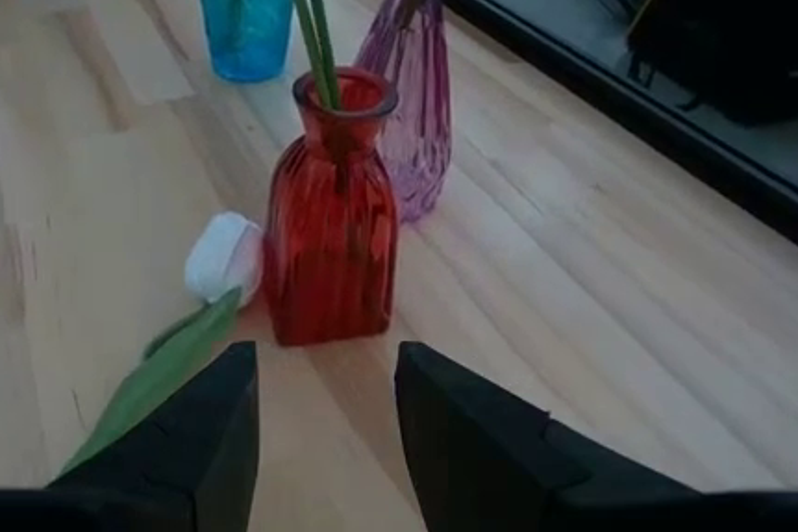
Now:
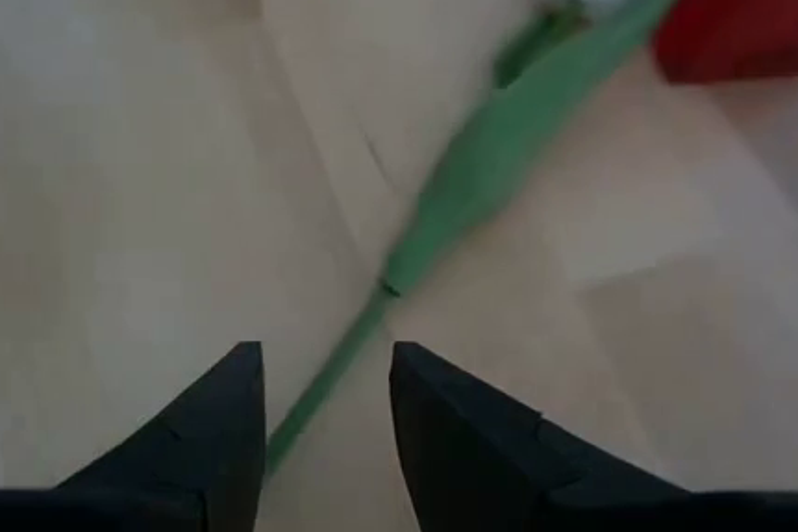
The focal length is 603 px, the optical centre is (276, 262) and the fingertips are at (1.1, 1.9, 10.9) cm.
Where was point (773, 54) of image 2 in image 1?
[331, 326]
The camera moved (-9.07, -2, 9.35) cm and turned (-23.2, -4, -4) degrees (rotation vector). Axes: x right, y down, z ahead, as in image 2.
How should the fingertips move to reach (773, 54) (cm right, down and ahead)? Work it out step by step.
Match in image 1: (331, 326)
Lens distortion: small
Without the rotation = (331, 326) rotated by (23.2, 4, 4) degrees = (381, 81)
Parallax in x = 381 - 773 = -392 px
Pixels from centre = 381 - 276 = 105 px
Depth = (focal length × move right - pixels from centre × move ahead) / parallax = (603 × (-9.07) - 105 × 9.35) / (-392) = (-5469.21 - 981.75) / (-392) = -6450.96 / (-392) = 16.5 cm
Right of the camera ≈ 13.8 cm
Down from the camera ≈ -5.8 cm
Offset = (right, down, depth) - fingertips = (13.8, -5.8, 16.5) - (1.1, 1.9, 10.9) = (12.7, -7.7, 5.6) cm
Between the fingers? no
